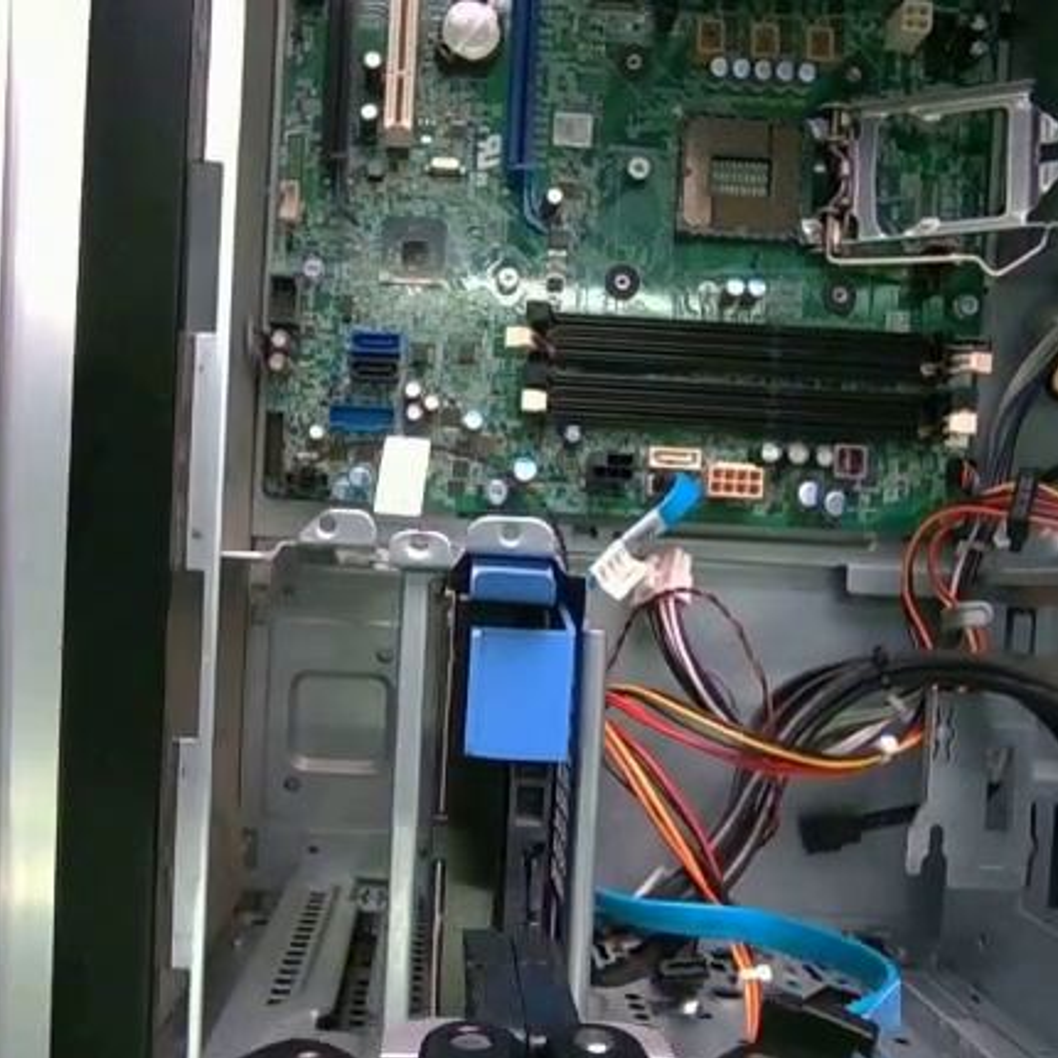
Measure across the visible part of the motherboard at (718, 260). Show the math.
True size ≈ 24.4 cm
Opposite edges: (272, 245), (985, 269)
Size in the image = √((985 − 272)² + (269 − 245)²) = 713 px
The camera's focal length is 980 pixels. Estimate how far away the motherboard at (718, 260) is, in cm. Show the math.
Distance from the camera = focal length × true size / size in the image = 980 × 24.4 / 713 = 33.5 cm
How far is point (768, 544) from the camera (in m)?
0.345
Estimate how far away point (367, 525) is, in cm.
19.1
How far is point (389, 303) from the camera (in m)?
0.331
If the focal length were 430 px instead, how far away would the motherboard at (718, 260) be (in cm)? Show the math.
Distance from the camera = focal length × true size / size in the image = 430 × 24.4 / 713 = 14.7 cm
